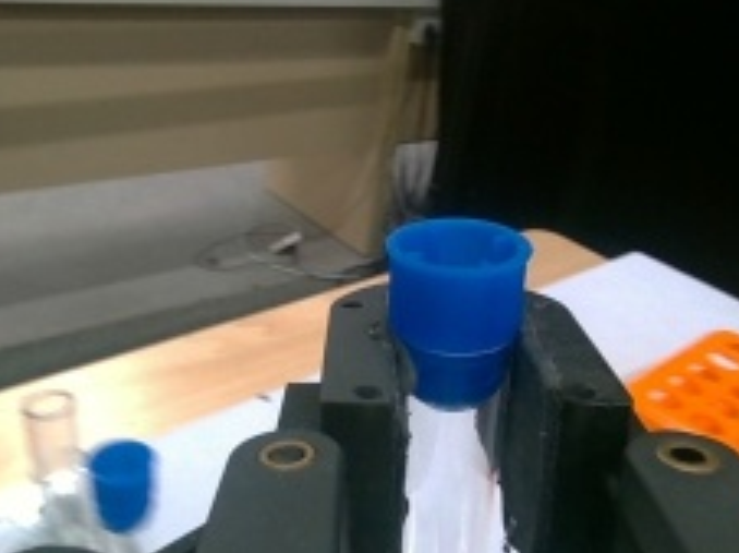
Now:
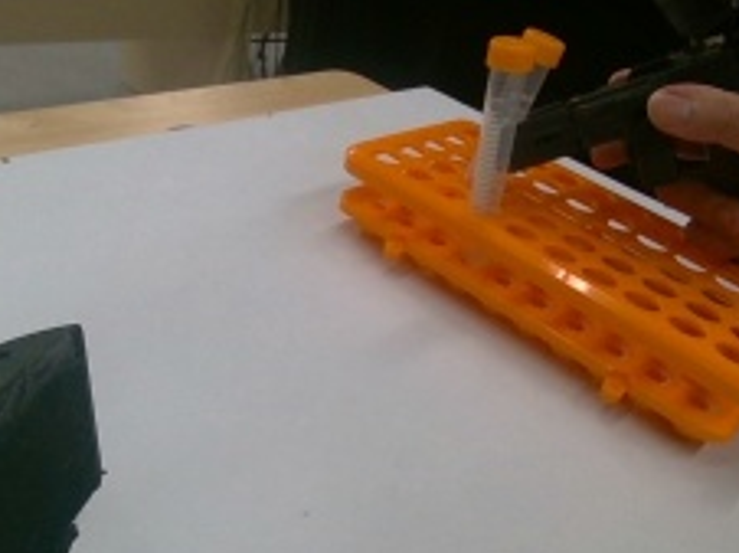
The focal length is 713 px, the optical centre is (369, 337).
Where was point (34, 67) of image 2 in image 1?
[188, 177]
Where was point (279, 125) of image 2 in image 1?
hidden
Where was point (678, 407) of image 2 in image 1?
out of view
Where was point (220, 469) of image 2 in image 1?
out of view
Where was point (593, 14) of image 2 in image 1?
out of view
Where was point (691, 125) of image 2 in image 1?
out of view
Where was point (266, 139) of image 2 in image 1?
hidden
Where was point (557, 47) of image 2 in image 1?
out of view
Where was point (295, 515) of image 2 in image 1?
out of view
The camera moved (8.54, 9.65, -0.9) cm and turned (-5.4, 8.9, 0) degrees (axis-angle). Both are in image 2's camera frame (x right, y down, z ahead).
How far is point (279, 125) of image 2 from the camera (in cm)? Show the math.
Same point in image 1: hidden, so can't triangulate
Estimated depth ~ 51.8 cm
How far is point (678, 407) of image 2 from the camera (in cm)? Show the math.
Same point in image 1: out of view, so can't triangulate
Estimated depth ~ 31.1 cm
